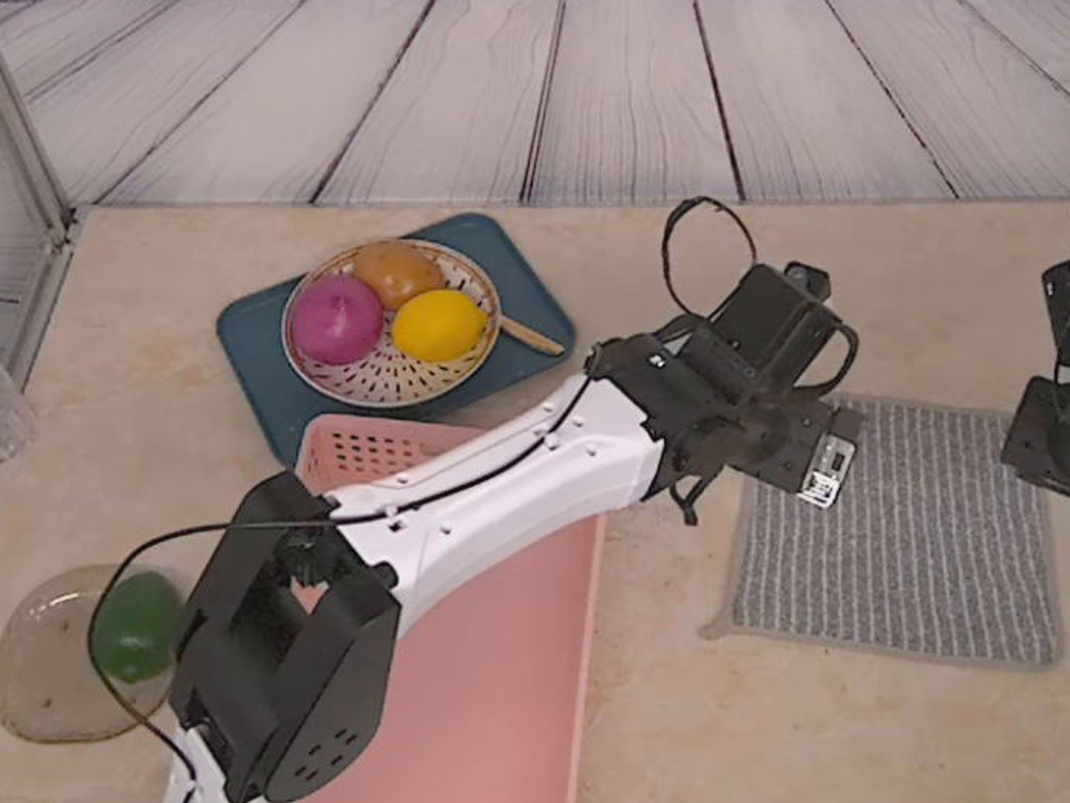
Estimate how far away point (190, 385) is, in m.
1.097
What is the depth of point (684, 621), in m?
0.948
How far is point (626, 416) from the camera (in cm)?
61.3
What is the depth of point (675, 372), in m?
0.647
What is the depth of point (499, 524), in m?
0.555
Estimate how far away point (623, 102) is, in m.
1.167
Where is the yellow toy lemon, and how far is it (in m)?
(443, 325), 1.080 m
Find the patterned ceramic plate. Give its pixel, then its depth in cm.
(389, 379), 108.3 cm
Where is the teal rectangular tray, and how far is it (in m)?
(519, 294), 1.154 m
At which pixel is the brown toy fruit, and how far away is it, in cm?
(399, 272), 111.0 cm
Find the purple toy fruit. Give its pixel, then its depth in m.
(334, 318), 1.057 m
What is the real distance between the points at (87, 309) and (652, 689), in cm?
66.6
